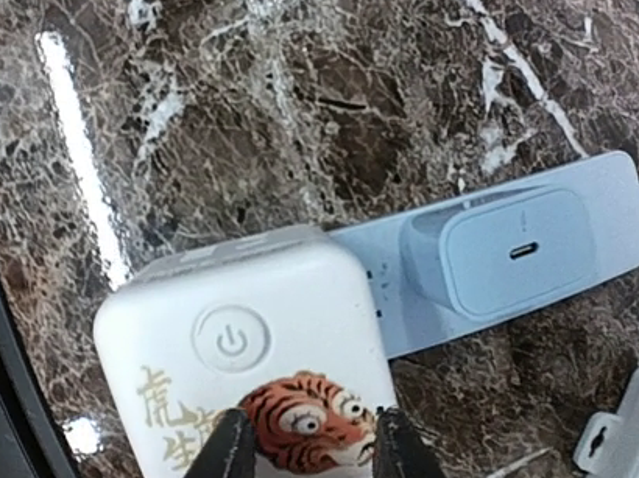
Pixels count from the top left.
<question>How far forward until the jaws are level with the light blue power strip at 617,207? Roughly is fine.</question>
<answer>8 centimeters</answer>
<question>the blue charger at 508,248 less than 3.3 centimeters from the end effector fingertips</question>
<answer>No</answer>
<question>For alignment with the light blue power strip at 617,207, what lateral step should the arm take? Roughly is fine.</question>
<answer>Right: 11 centimeters</answer>
